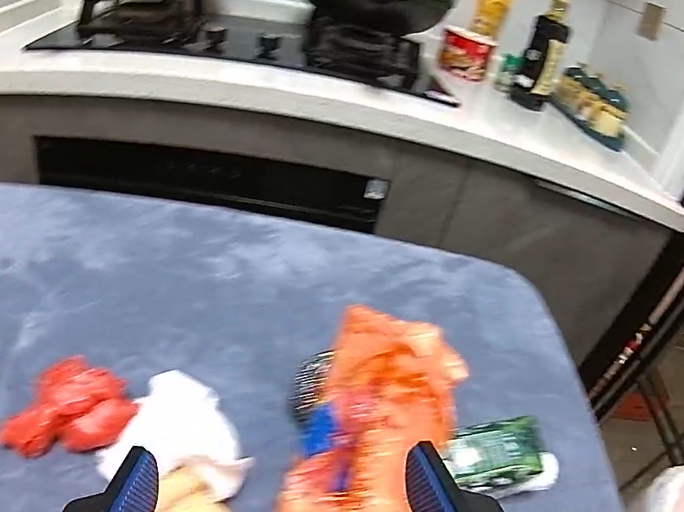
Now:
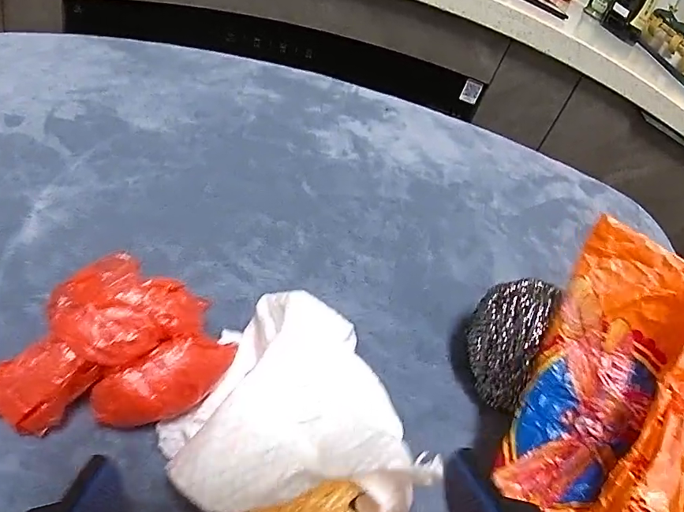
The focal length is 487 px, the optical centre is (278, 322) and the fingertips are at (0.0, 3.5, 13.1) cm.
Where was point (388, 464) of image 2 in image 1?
[213, 462]
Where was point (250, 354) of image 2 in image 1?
[148, 408]
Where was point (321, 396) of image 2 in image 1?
[174, 426]
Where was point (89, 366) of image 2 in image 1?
[59, 416]
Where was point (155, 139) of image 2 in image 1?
[100, 275]
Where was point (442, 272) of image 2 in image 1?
[291, 352]
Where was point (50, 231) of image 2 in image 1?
[35, 341]
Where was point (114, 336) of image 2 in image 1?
[72, 399]
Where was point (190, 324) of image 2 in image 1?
[114, 392]
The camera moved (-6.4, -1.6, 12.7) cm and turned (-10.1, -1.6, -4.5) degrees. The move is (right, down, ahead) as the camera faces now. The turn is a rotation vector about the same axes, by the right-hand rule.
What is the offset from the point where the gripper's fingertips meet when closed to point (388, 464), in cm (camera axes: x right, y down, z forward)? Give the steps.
In image 1: (213, 462)
Lens distortion: small
With the camera's turn undone = (213, 462) rotated by (10.1, 1.6, 4.5) degrees = (222, 368)
Shift in x = 222 − 388 = -166 px
Pixels from centre = 222 − 278 = -56 px
Depth = (focal length × move right − pixels from centre × move ahead) / shift = (487 × (-6.4) − (-56) × 12.7) / (-166) = (-3116.8 − (-711.2)) / (-166) = -2405.6 / (-166) = 14.5 cm
Right of the camera ≈ 3.4 cm
Down from the camera ≈ 4.4 cm
From the fingertips = (right, down, depth) − fingertips = (3.4, 4.4, 14.5) − (0.0, 3.5, 13.1) = (3.4, 0.9, 1.4) cm
Between the fingers? maybe
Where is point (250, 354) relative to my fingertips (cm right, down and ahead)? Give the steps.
In image 1: (148, 408)
Lens distortion: too large to triangulate
Estimated depth ≈ 16.8 cm
Right of the camera = (x − centre x) × depth / focal length = (250 − 278) × 16.8 / 487 = -1.0 cm
Down from the camera = (y − centre y) × depth / focal length = (354 − 322) × 16.8 / 487 = 1.1 cm
From the fingertips = (right, down, depth) − fingertips = (-1.0, 1.1, 16.8) − (0.0, 3.5, 13.1) = (-1.0, -2.4, 3.7) cm
Between the fingers? no
